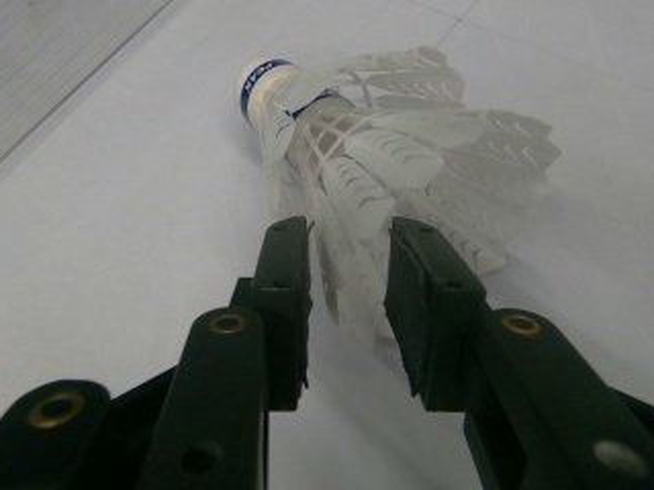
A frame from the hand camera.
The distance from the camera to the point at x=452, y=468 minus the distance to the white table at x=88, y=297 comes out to -41 millimeters.
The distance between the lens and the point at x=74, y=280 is 157 millimeters.
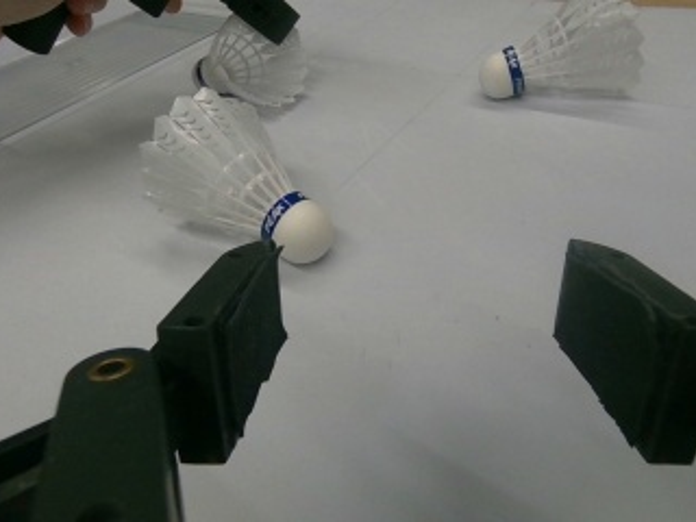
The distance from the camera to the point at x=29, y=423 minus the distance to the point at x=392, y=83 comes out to -145 millimeters.
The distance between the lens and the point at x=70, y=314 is 201 millimeters.
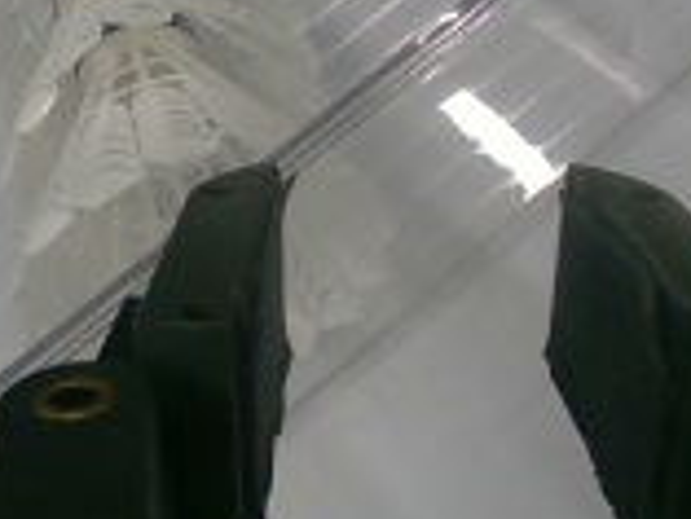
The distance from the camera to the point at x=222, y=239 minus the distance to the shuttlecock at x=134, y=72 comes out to -65 millimeters.
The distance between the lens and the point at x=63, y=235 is 148 millimeters.
